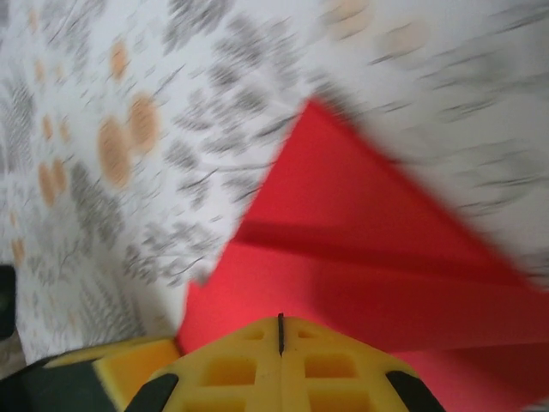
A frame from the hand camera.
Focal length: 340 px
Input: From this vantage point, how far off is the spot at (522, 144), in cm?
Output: That's 7.1 centimeters.
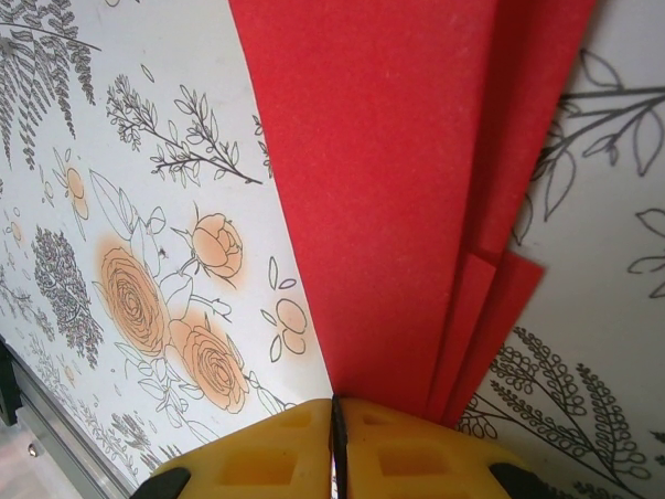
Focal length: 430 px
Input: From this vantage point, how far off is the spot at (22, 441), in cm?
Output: That's 31.4 centimeters.
